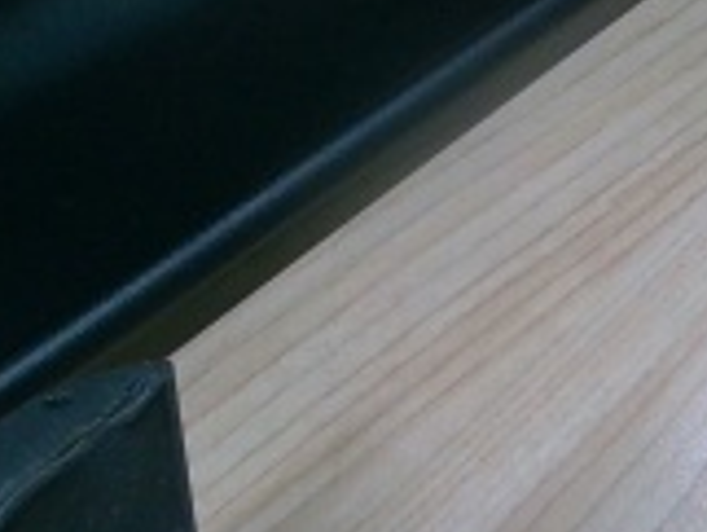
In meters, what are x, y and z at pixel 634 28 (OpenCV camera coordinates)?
(0.085, -0.072, 0.285)

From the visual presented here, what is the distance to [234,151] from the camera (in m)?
0.26

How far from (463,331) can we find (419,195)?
0.160 feet

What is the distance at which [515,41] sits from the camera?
0.871 feet

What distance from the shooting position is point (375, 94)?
0.851ft

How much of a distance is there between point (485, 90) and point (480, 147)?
15 millimetres

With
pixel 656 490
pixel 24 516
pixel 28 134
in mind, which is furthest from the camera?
pixel 28 134

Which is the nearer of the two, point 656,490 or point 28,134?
point 656,490

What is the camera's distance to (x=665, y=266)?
0.22 meters

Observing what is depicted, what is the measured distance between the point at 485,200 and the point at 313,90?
55mm

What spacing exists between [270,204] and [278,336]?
0.106 feet

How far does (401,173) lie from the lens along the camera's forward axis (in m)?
0.26

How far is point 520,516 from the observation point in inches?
7.48

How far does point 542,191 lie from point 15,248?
130 millimetres

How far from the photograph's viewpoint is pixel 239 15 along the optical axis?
29.8 cm

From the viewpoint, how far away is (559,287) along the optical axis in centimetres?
22.6

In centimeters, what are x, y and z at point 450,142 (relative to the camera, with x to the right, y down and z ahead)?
(2.7, -3.4, 26.6)

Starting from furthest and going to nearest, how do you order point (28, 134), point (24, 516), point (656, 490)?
1. point (28, 134)
2. point (656, 490)
3. point (24, 516)

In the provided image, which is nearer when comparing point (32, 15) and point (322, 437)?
point (322, 437)

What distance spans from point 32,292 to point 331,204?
72 mm

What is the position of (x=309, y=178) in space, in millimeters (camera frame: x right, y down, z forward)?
(-10, -21, 246)

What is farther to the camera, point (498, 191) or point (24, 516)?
point (498, 191)

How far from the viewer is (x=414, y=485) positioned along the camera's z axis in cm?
20.2
